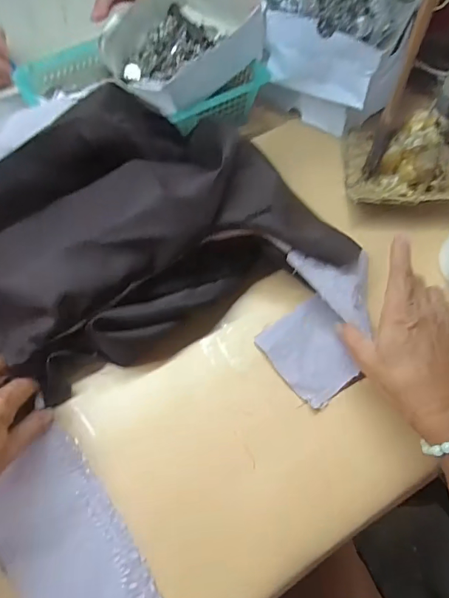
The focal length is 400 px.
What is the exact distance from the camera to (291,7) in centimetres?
45.9

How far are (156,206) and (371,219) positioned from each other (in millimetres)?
250

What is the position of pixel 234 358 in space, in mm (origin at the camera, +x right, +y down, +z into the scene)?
(9, 58, 373)

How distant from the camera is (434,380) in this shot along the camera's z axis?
0.910 ft

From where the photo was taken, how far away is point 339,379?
0.355m

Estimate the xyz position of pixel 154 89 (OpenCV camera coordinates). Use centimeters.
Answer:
(-6.9, -20.7, 44.0)

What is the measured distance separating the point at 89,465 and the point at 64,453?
2.4 cm

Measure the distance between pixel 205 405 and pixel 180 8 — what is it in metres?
0.473

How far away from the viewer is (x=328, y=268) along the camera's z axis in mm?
375

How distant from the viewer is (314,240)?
1.230 ft

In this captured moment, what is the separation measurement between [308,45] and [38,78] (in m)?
0.302

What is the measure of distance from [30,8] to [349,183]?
558 mm

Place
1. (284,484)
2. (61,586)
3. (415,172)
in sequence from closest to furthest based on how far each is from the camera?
(61,586)
(284,484)
(415,172)

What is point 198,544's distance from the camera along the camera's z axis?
1.092ft

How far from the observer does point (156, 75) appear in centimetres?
49.9

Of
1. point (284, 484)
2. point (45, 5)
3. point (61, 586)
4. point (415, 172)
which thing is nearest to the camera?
point (61, 586)

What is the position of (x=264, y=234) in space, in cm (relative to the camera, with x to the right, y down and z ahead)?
(3.7, -5.7, 37.2)

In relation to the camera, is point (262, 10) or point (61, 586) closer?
point (61, 586)

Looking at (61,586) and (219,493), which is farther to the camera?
(219,493)

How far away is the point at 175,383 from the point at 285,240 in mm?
168

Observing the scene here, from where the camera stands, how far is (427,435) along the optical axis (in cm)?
27.3

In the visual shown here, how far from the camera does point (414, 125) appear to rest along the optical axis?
0.419m

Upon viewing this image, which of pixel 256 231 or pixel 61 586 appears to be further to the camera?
pixel 256 231
